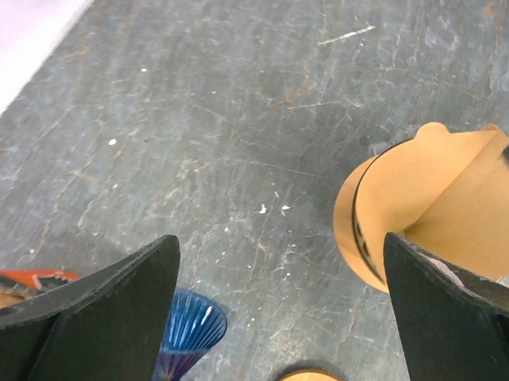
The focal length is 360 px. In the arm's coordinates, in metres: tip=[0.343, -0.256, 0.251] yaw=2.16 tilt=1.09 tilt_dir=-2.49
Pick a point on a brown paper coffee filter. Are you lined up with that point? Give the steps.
Brown paper coffee filter: at (436, 192)
Going straight down, the gripper lands at: (308, 258)
Error right in the image: about 0.099 m
Error up in the image: about 0.042 m
Image right, in the arm's axes = (cos(yaw), sin(yaw)) = (cos(2.16), sin(2.16)) = (-0.556, 0.831)
Image up, in the arm's axes = (-sin(yaw), cos(yaw)) = (-0.831, -0.556)
Move = error right * image right + error up * image up = 0.099 * (-0.556, 0.831) + 0.042 * (-0.831, -0.556) = (-0.090, 0.059) m
Goal = tip + move = (0.343, -0.256) + (-0.090, 0.059) = (0.253, -0.197) m
Distance to move = sqrt((-0.090)^2 + 0.059^2) = 0.108 m
Lined up (within 0.02 m)? 0.108 >= 0.02, so no
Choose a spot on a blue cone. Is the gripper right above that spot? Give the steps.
Blue cone: at (197, 321)
Going straight down, the gripper lands at: (308, 258)
Error right in the image: about -0.114 m
Error up in the image: about -0.064 m
Image right, in the arm's axes = (cos(yaw), sin(yaw)) = (cos(2.16), sin(2.16)) = (-0.556, 0.831)
Image up, in the arm's axes = (-sin(yaw), cos(yaw)) = (-0.831, -0.556)
Move = error right * image right + error up * image up = -0.114 * (-0.556, 0.831) + (-0.064) * (-0.831, -0.556) = (0.117, -0.059) m
Goal = tip + move = (0.343, -0.256) + (0.117, -0.059) = (0.460, -0.315) m
Distance to move = sqrt(0.117^2 + (-0.059)^2) = 0.131 m
Lined up (within 0.02 m)? 0.131 >= 0.02, so no
